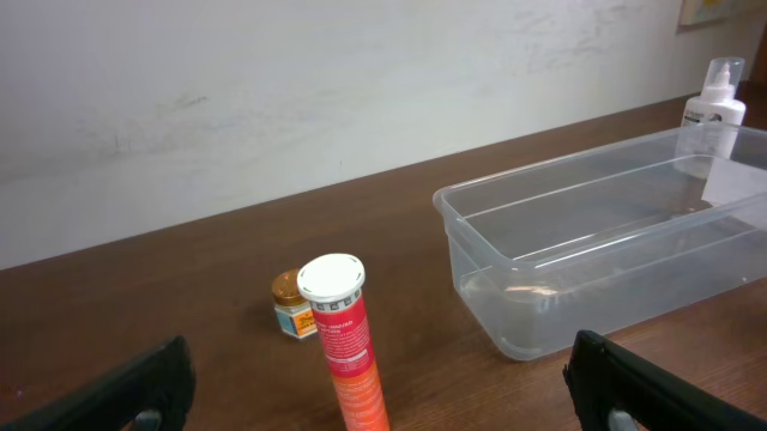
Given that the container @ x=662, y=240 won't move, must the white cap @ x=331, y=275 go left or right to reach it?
right
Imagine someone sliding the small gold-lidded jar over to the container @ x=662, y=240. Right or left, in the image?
right
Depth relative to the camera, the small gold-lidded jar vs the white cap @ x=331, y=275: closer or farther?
farther
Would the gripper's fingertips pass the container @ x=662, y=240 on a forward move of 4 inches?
No.
